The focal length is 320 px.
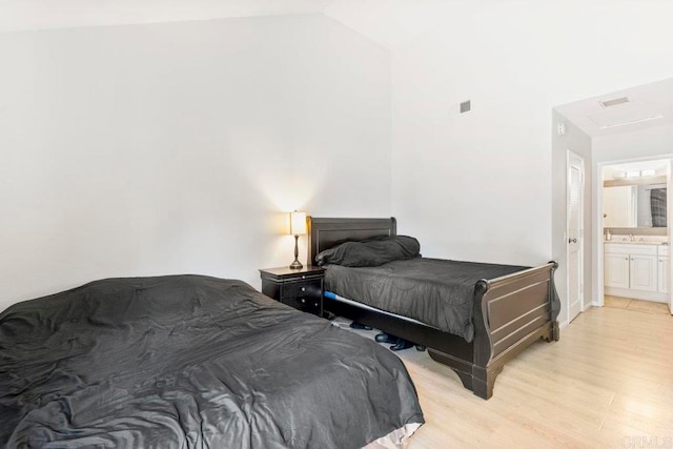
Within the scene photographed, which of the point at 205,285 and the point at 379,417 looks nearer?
the point at 379,417

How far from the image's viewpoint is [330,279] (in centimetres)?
359

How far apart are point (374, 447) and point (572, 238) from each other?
3.74m

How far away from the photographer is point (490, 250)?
3.88 metres

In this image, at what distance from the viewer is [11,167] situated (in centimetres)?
219

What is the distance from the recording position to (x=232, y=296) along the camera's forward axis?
2504 mm

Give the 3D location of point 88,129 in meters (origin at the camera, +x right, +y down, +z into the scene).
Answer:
(-1.89, -0.72, 2.48)

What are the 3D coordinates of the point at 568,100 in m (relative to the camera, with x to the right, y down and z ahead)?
(2.34, -1.25, 3.27)

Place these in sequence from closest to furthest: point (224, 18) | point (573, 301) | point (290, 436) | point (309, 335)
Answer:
point (290, 436)
point (309, 335)
point (224, 18)
point (573, 301)

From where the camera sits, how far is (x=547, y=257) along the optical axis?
11.2ft

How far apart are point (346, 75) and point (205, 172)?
96.4 inches

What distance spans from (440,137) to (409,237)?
55.8 inches

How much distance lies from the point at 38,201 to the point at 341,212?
9.66 ft

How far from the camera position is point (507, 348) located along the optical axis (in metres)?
2.54

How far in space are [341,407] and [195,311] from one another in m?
1.37

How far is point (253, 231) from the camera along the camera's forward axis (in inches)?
136

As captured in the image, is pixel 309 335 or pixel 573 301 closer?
pixel 309 335

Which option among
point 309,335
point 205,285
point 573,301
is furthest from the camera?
point 573,301

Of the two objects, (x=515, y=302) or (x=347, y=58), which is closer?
(x=515, y=302)

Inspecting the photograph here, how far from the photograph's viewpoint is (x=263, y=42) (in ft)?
11.5

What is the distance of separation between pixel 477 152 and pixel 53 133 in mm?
4125

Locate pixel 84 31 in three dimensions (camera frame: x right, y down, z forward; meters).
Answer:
(-1.92, -1.47, 2.47)

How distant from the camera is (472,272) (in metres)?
3.13
